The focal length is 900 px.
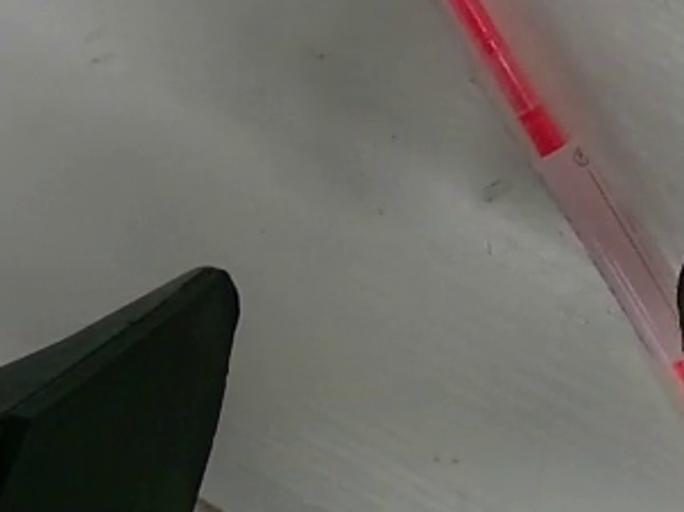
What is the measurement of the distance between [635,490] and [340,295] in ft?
0.252

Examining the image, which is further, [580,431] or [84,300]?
[84,300]

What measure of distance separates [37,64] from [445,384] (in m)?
0.108

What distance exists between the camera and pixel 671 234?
16.3cm

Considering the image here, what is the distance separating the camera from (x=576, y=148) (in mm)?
160

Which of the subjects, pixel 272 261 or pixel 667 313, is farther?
pixel 272 261

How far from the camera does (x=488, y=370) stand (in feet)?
0.626

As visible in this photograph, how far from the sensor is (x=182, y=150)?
7.48 inches

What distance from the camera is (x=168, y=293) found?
0.439 feet

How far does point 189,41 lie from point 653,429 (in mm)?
123

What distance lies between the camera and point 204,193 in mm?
193

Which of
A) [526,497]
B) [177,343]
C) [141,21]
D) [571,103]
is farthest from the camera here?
[526,497]

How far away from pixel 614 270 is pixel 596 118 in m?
0.031

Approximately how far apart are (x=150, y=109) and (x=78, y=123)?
18mm

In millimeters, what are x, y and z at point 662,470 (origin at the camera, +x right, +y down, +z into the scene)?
(68, 46, 188)

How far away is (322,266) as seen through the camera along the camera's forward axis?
0.630 feet

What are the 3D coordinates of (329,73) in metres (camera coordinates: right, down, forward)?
(-0.002, -0.035, 0.171)

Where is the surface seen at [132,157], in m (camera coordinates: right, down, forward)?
(-0.043, -0.021, 0.195)

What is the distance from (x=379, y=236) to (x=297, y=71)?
37 mm

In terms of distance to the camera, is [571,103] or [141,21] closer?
[571,103]

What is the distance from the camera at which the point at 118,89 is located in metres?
0.188

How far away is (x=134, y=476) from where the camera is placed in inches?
4.55

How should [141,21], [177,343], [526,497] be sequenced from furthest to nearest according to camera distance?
[526,497]
[141,21]
[177,343]
